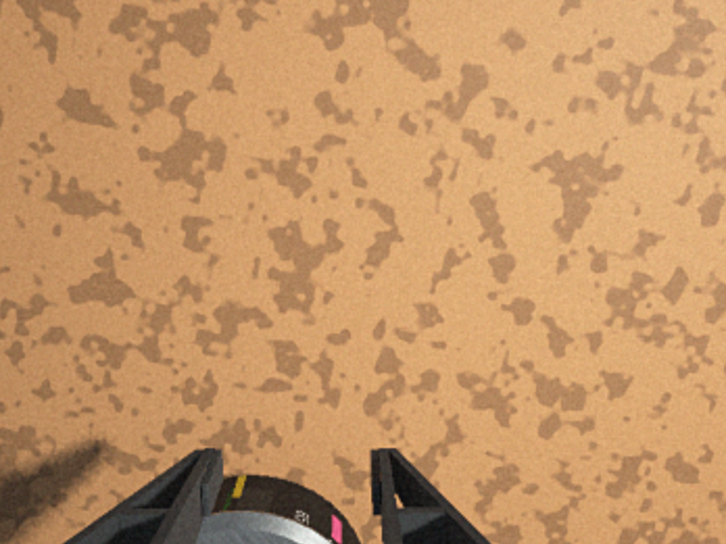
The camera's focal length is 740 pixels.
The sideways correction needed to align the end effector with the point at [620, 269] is 10.4 centimeters right.
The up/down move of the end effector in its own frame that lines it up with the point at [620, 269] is 1.5 centimeters up.
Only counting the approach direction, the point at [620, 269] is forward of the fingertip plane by 11.8 centimeters.
